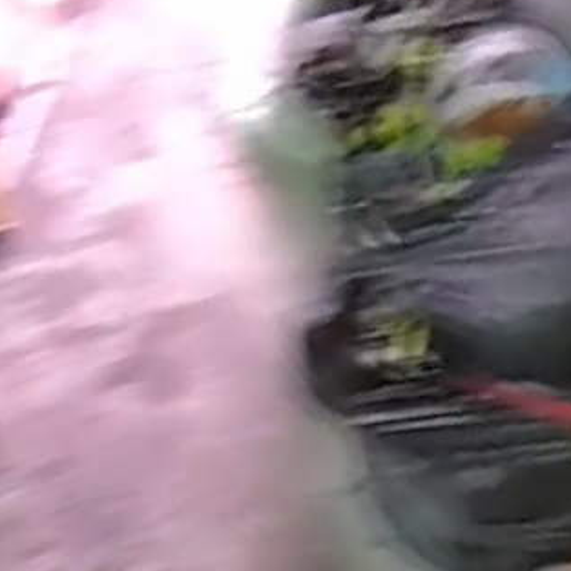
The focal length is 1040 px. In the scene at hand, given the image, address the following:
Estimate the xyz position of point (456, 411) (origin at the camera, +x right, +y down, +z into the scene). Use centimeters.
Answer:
(24.0, 17.6, 143.9)

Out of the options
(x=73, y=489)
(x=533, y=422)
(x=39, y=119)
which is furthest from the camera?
(x=39, y=119)

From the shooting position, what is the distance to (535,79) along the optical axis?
149.5 cm

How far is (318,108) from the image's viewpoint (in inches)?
65.79

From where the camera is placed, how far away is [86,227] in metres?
1.994

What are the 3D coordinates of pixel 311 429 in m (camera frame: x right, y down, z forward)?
(0.041, 0.232, 1.664)

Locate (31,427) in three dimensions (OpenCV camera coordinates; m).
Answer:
(-0.415, 0.234, 1.703)

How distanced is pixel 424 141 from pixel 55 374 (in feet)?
2.356

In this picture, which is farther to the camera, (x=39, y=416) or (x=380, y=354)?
(x=39, y=416)

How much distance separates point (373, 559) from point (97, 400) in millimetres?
522

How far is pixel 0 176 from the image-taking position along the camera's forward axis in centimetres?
230.2

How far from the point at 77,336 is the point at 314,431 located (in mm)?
447

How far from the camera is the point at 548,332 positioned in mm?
1433

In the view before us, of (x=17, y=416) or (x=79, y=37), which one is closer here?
(x=17, y=416)

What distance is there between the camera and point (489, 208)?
1448 mm

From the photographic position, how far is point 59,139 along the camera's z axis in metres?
2.249

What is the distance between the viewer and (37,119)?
220.8 centimetres

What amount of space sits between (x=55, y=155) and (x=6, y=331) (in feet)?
1.893

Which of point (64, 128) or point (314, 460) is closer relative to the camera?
point (314, 460)

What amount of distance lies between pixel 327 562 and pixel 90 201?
85.8 centimetres

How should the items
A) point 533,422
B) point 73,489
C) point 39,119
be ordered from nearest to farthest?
point 533,422 < point 73,489 < point 39,119

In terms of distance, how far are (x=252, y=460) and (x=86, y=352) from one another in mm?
348

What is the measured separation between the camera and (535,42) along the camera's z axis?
145.9cm
